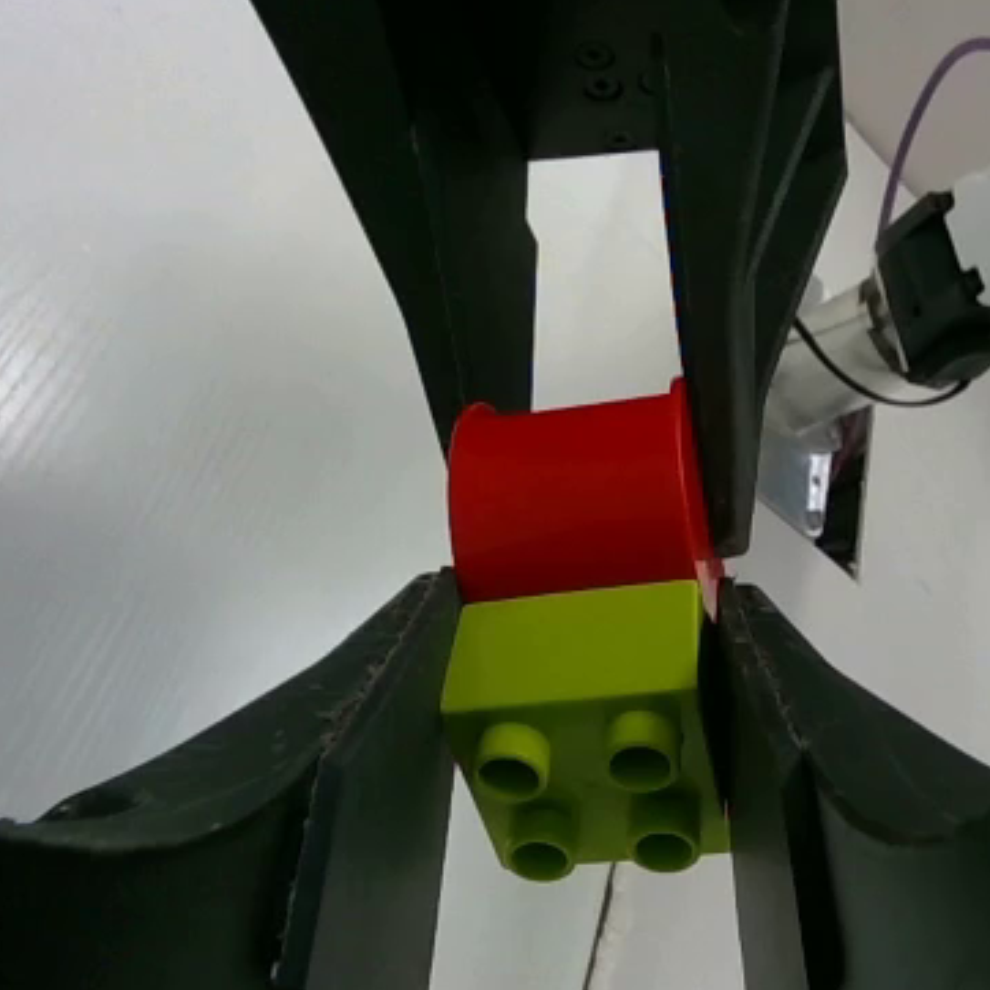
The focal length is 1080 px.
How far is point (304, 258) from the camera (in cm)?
44.6
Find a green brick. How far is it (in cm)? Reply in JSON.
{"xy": [575, 728], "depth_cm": 12.5}
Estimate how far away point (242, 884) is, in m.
0.06
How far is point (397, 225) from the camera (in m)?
0.15
